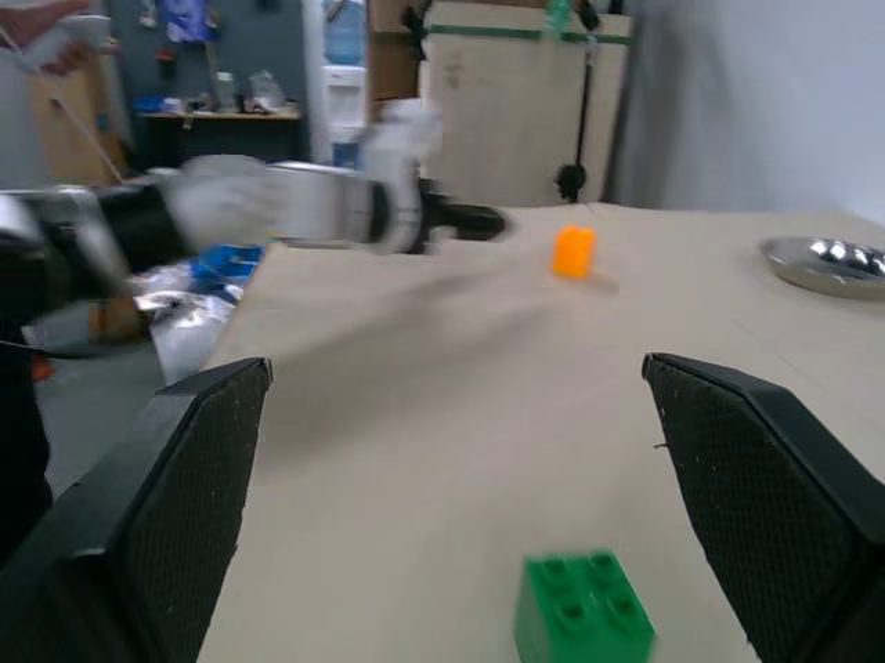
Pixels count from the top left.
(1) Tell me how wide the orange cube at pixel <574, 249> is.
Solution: The true width of the orange cube at pixel <574, 249> is 38 millimetres.
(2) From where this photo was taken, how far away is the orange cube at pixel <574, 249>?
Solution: The distance between the camera and the orange cube at pixel <574, 249> comes out to 526 millimetres.
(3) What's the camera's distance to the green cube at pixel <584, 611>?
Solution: The estimated depth of the green cube at pixel <584, 611> from the camera is 168 millimetres.
